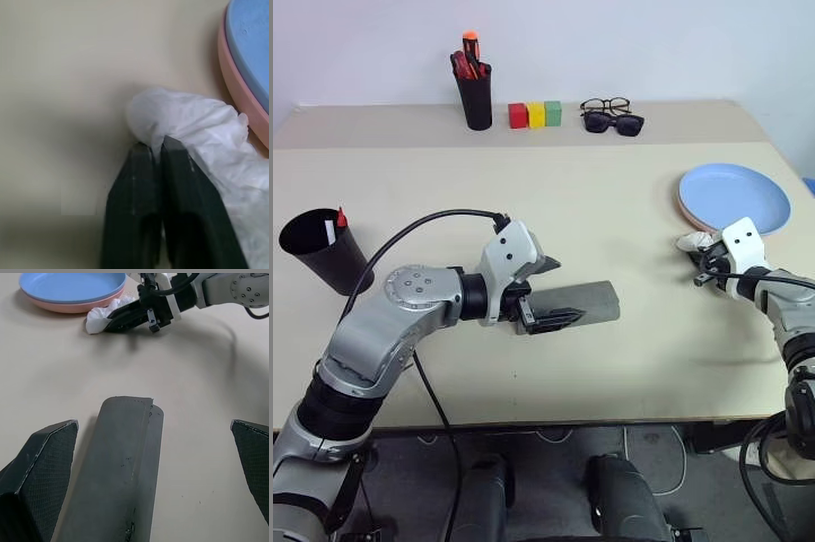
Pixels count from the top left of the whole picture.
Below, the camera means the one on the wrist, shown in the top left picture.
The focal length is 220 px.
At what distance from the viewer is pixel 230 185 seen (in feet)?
0.29

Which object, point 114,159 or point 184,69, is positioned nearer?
point 114,159

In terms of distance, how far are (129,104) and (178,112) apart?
0.075 feet

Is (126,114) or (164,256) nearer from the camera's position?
(164,256)

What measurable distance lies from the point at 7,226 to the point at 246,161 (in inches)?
3.87

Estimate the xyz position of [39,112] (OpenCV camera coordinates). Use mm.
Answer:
(-45, -10, 106)

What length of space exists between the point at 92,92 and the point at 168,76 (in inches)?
1.97

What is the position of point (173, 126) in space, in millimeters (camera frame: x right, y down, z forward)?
(17, -3, 95)

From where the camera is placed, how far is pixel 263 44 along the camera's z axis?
16.6cm

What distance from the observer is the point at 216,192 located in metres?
0.06

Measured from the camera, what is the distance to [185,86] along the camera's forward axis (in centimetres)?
13.4

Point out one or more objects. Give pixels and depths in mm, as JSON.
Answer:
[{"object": "pink plate", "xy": [244, 106], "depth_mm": 119}, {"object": "crumpled white tissue", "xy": [200, 140], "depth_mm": 96}]

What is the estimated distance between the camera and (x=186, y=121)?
0.10 metres

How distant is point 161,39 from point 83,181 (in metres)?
0.12

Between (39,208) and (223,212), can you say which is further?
(39,208)

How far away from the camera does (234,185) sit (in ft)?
0.29

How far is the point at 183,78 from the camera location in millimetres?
139

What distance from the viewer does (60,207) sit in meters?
0.09
